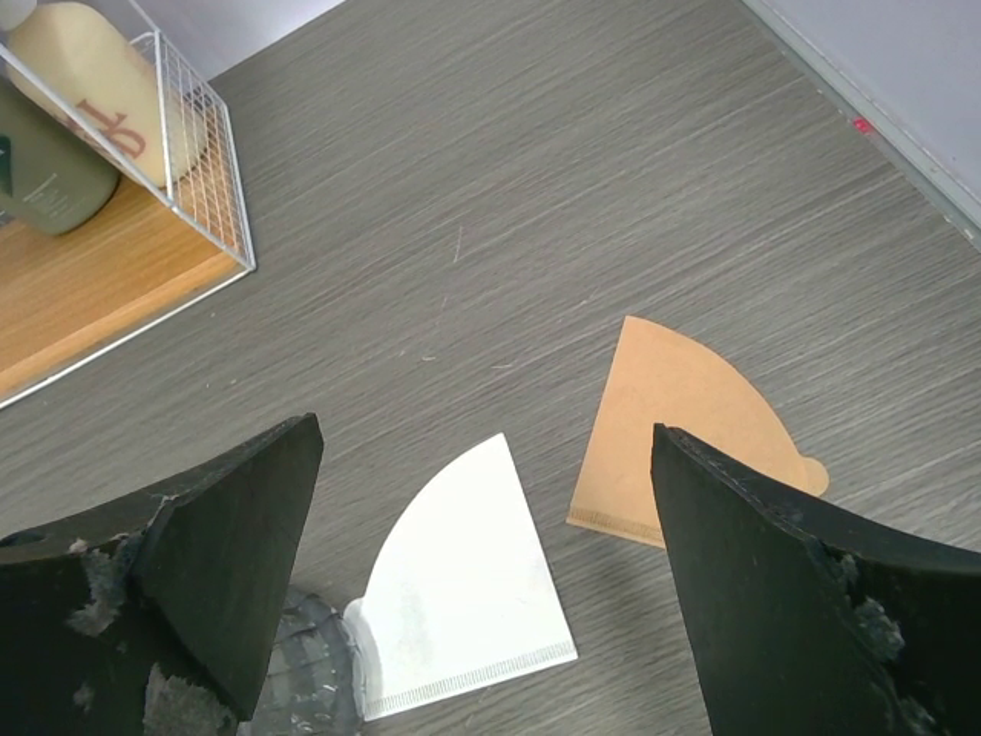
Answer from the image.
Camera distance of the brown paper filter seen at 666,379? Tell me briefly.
Estimated at 316 millimetres.

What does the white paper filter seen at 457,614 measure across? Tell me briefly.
107 millimetres

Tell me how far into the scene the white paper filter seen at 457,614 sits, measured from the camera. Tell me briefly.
About 301 millimetres from the camera.

